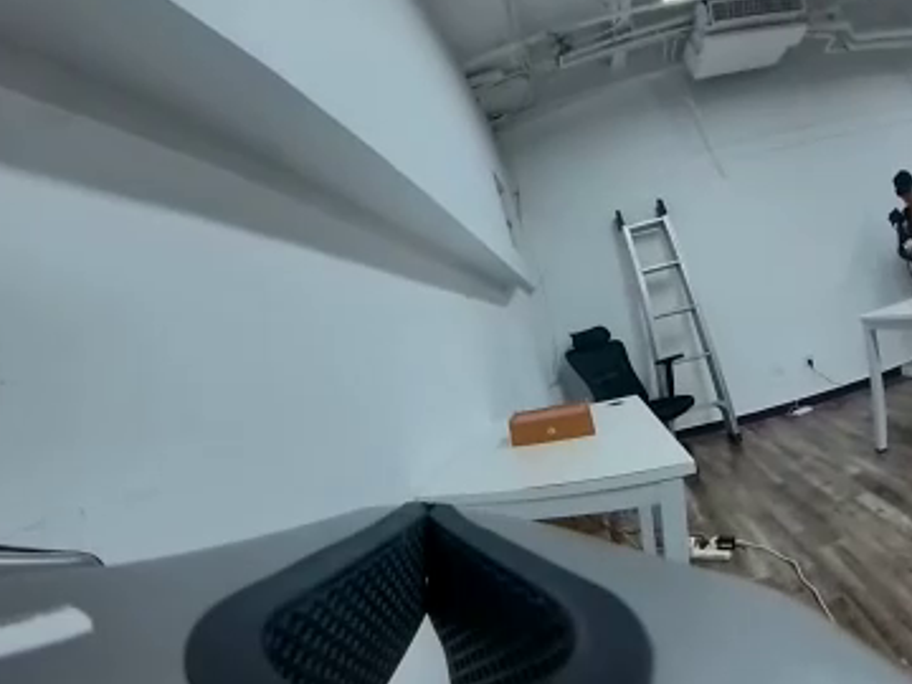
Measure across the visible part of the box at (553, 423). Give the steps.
Actual size ≈ 24.1 cm
Edges: (511, 430), (591, 418)
Size in pixels = √((591 − 511)² + (430 − 418)²) = 81 px
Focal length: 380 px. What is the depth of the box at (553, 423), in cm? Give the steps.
Depth = focal length × actual size / size in pixels = 380 × 24.1 / 81 = 113.1 cm
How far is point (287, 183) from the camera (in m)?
0.690
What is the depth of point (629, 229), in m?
2.962
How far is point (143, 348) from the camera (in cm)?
37.6
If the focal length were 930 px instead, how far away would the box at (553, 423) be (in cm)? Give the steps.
Depth = focal length × actual size / size in pixels = 930 × 24.1 / 81 = 276.7 cm
